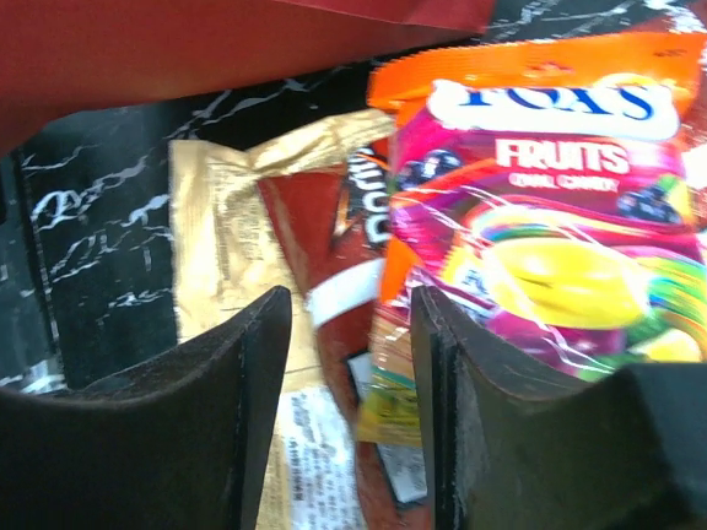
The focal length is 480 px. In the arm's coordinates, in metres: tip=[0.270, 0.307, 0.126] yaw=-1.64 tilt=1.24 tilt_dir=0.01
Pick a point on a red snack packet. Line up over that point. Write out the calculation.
Red snack packet: pixel (329, 214)
Going straight down, the gripper lands at: (377, 317)
Error right in the picture ≈ -0.021 m
Error up in the picture ≈ 0.046 m
Picture right, in the arm's axes = (cos(yaw), sin(yaw)) = (cos(-1.64), sin(-1.64)) = (-0.069, -0.998)
Picture up, in the arm's axes = (-sin(yaw), cos(yaw)) = (0.998, -0.069)
Move = error right × picture right + error up × picture up = -0.021 × (-0.069, -0.998) + 0.046 × (0.998, -0.069) = (0.047, 0.018) m
New position = tip + move = (0.270, 0.307) + (0.047, 0.018) = (0.317, 0.325) m
Distance to move = √(0.047² + 0.018²) = 0.050 m
Already lined up (within 0.02 m)? 0.050 ≥ 0.02, so no
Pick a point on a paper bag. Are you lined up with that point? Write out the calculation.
Paper bag: pixel (95, 26)
Going straight down, the gripper lands at: (377, 317)
Error right in the picture ≈ -0.067 m
Error up in the picture ≈ 0.076 m
Picture right, in the arm's axes = (cos(yaw), sin(yaw)) = (cos(-1.64), sin(-1.64)) = (-0.069, -0.998)
Picture up, in the arm's axes = (-sin(yaw), cos(yaw)) = (0.998, -0.069)
Move = error right × picture right + error up × picture up = -0.067 × (-0.069, -0.998) + 0.076 × (0.998, -0.069) = (0.080, 0.062) m
New position = tip + move = (0.270, 0.307) + (0.080, 0.062) = (0.350, 0.369) m
Distance to move = √(0.080² + 0.062²) = 0.101 m
Lined up (within 0.02 m)? 0.101 ≥ 0.02, so no
